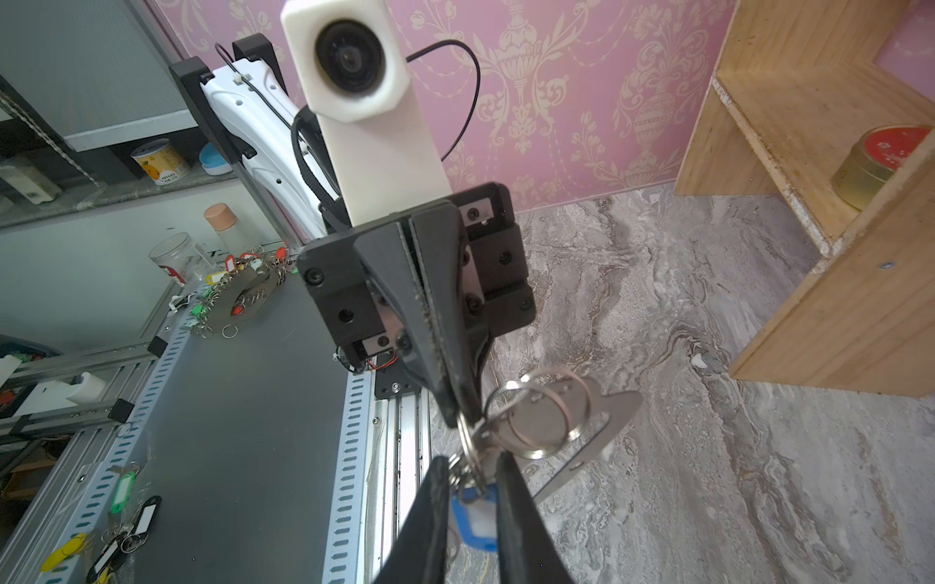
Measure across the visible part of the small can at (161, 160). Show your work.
Actual span ≈ 7.1 cm
Edge pixels: (147, 172), (175, 150)
Apparent span = sqrt((175 - 147)^2 + (172 - 150)^2) = 36 px
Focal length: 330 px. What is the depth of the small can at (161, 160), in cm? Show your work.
Depth = focal length * actual span / apparent span = 330 * 7.1 / 36 = 65.1 cm
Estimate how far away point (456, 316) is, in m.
0.101
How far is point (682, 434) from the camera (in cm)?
40.8
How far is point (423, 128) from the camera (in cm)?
12.9
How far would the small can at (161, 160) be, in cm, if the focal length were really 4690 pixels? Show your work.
Depth = focal length * actual span / apparent span = 4690 * 7.1 / 36 = 925.0 cm
